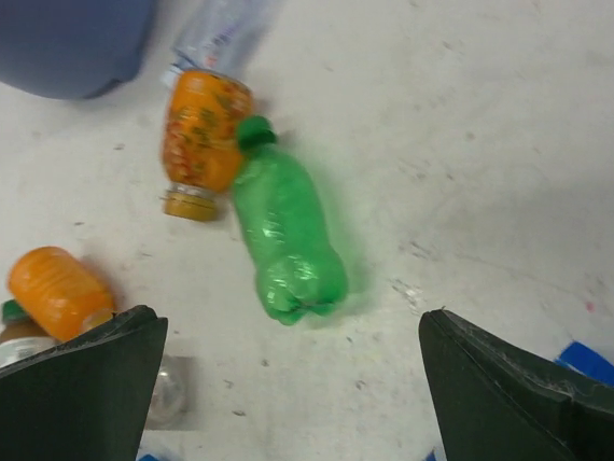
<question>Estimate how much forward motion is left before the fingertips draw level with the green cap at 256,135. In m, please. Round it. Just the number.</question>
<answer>0.22</answer>
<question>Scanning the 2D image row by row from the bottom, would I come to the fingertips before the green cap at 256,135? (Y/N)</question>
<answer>Y.</answer>
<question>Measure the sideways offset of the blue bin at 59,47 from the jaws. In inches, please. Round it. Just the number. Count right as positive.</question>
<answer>-8</answer>
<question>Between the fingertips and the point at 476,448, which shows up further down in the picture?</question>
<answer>The point at 476,448.</answer>
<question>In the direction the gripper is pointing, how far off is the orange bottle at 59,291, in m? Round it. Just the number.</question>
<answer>0.16</answer>
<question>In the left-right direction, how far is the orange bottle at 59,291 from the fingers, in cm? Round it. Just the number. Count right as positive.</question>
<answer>-21</answer>
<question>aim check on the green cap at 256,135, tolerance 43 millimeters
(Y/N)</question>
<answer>N.</answer>
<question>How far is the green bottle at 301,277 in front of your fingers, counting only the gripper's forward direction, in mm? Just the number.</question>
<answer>100</answer>
